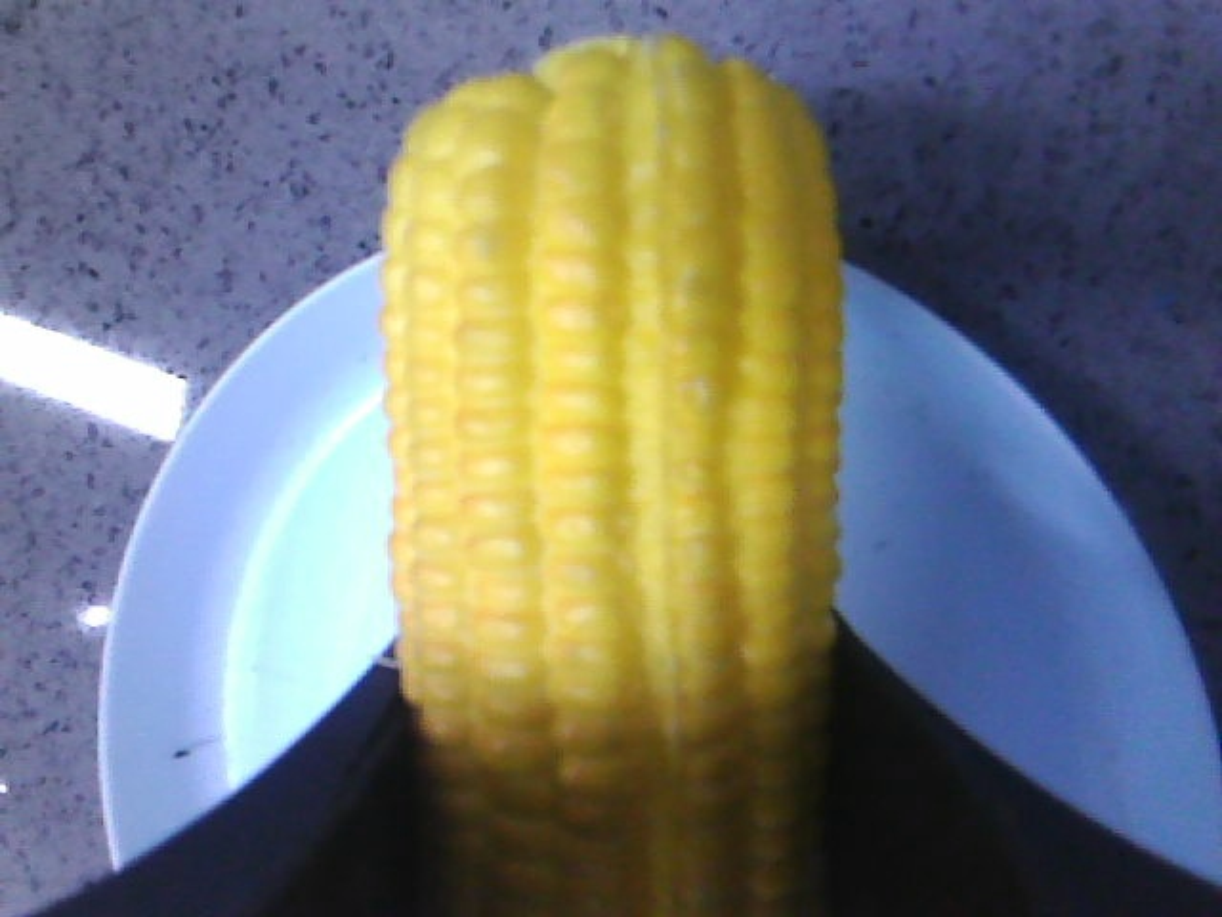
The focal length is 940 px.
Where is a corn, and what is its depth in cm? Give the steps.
Location: (613, 268)
Edge pixels: (396, 476), (833, 476)
Size in pixels = 833 - 396 = 437 px
Real size ≈ 4.7 cm
Distance = focal length * real size / size in pixels = 940 * 4.7 / 437 = 10.1 cm
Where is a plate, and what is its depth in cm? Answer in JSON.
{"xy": [999, 577], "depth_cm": 14.4}
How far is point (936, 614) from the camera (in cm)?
14.9
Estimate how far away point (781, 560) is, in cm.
9.7
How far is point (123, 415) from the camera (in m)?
0.207
